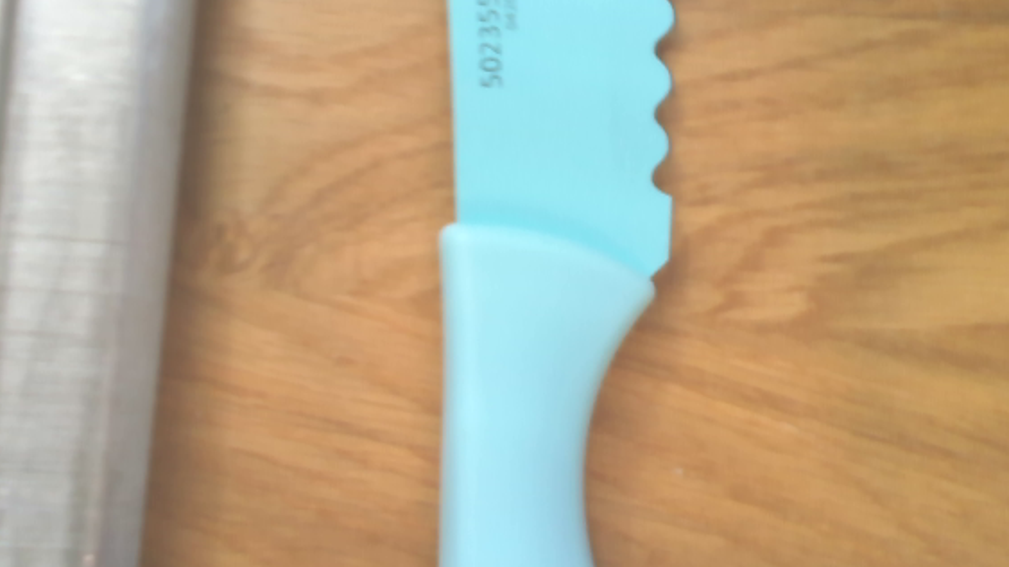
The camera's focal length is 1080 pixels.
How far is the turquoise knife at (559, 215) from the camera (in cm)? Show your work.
True span ≈ 3.3 cm
Endpoints: (457, 215), (671, 215)
Span in the image = 671 - 457 = 214 px
Distance from the camera = focal length × true span / span in the image = 1080 × 3.3 / 214 = 16.7 cm
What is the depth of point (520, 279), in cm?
16.0
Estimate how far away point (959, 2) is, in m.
0.171
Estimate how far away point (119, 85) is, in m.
0.159
